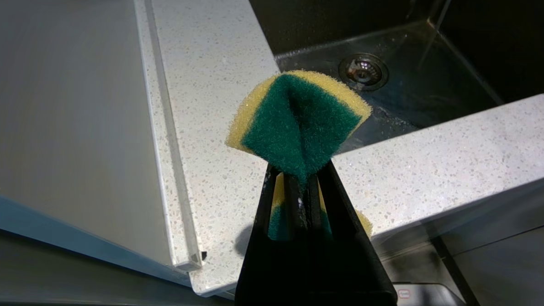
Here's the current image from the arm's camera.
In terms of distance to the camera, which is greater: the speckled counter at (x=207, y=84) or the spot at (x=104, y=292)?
The speckled counter at (x=207, y=84).
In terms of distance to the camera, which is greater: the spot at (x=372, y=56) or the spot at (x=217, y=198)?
The spot at (x=372, y=56).
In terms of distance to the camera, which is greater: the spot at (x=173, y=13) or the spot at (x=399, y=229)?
The spot at (x=173, y=13).
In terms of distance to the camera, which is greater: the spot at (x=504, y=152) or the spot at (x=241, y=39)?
The spot at (x=241, y=39).
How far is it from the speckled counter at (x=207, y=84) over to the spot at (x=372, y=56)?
Approx. 491 millimetres.
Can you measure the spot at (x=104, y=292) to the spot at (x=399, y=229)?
Approx. 272 millimetres.
